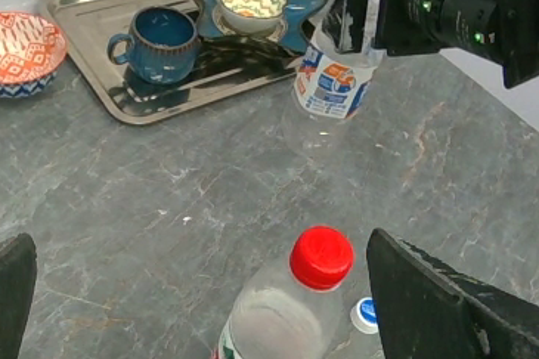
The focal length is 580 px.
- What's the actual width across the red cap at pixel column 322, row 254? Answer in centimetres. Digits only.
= 3.0
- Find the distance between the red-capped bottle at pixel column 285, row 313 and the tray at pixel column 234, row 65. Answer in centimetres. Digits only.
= 46.3
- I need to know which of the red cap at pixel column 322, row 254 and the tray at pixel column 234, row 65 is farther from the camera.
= tray
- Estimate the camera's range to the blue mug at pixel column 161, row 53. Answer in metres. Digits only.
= 0.650
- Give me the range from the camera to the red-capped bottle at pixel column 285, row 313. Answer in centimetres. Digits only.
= 33.4
